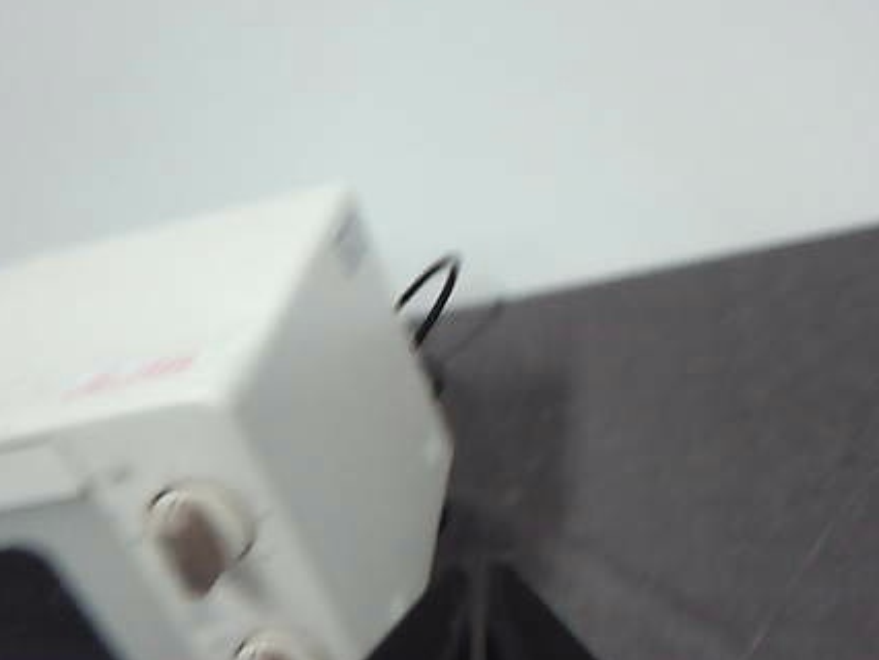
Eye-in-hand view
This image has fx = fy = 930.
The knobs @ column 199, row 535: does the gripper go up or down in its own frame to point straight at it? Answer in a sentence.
To aim directly at the knobs @ column 199, row 535, the end effector must shift, in its own frame, down.
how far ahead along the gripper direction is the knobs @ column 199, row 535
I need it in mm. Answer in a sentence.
The forward distance from the fingertips along the tool axis to the knobs @ column 199, row 535 is 171 mm.
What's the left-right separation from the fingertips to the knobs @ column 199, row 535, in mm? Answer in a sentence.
The arm's lateral step to align the jaws with the knobs @ column 199, row 535 is 93 mm to the left.
